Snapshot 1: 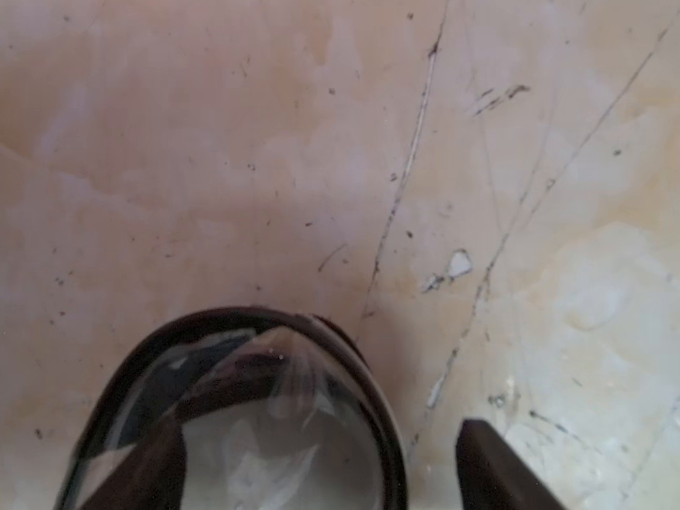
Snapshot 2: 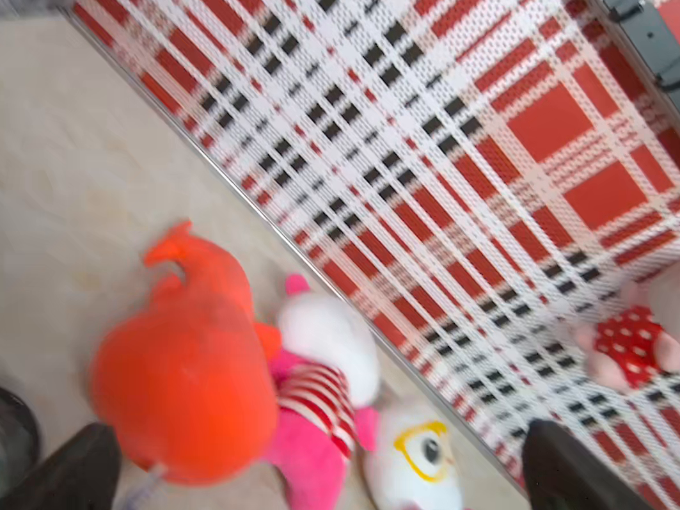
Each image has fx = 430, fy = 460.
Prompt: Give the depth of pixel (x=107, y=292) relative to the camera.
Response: Depth: 0.357 m.

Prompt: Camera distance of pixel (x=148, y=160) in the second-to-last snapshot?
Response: I'd say 0.122 m.

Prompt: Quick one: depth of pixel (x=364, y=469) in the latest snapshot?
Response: 0.449 m from the camera.

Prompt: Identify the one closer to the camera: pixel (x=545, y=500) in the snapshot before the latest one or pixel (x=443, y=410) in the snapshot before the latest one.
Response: Pixel (x=545, y=500) in the snapshot before the latest one, it seems.

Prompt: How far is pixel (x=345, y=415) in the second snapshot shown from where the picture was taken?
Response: Depth: 0.372 m.

